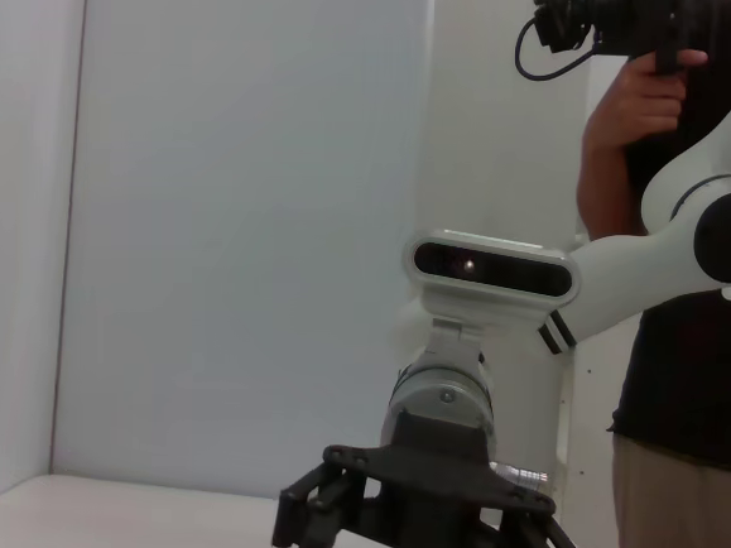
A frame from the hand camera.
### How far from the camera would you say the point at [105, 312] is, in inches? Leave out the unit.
34.5

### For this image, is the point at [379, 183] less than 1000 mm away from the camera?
Yes

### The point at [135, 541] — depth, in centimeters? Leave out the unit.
70.4

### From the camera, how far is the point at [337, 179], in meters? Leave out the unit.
0.852

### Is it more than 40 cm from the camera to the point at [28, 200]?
Yes

